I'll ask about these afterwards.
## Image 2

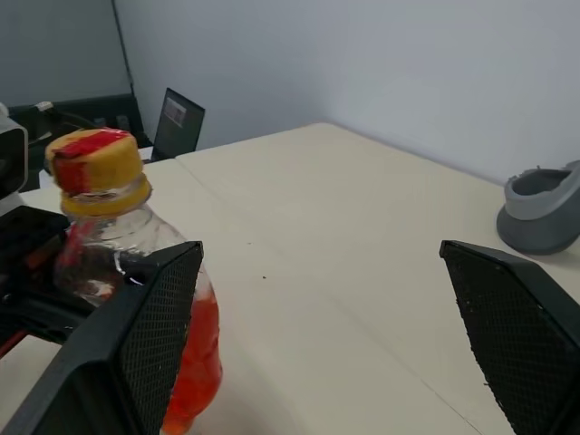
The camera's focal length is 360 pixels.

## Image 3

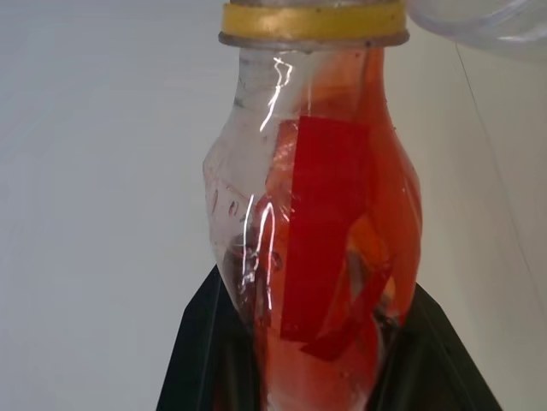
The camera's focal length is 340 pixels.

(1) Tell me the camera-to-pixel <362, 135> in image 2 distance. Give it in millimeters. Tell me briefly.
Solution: Roughly 818 mm.
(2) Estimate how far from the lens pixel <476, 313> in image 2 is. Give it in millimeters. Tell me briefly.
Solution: Close to 86 mm.
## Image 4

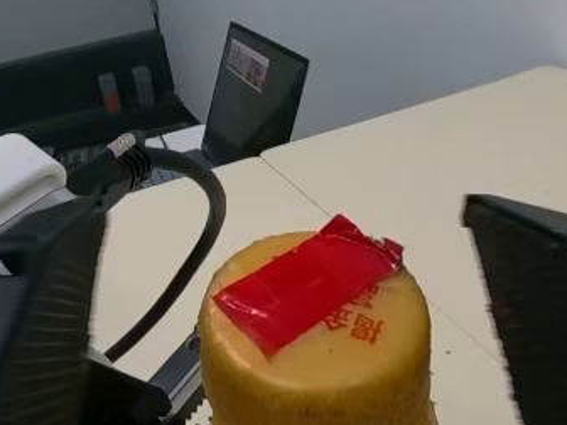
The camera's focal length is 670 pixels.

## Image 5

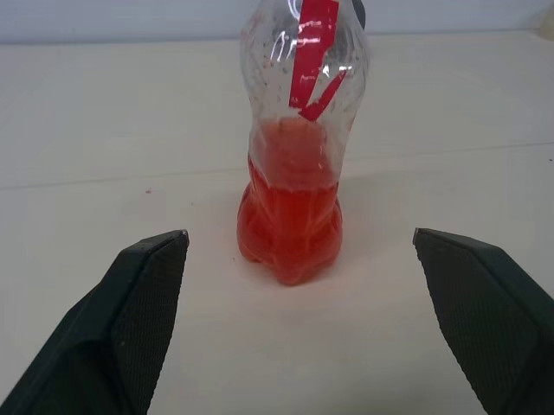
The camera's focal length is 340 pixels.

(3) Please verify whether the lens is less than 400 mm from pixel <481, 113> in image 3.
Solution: yep
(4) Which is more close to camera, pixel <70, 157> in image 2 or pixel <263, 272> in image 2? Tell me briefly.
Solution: Pixel <70, 157> in image 2, by the look of it.
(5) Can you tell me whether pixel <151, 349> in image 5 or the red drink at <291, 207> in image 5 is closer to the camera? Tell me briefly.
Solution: Looks like pixel <151, 349> in image 5.
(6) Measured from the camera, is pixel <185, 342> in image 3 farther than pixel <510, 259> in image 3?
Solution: nope
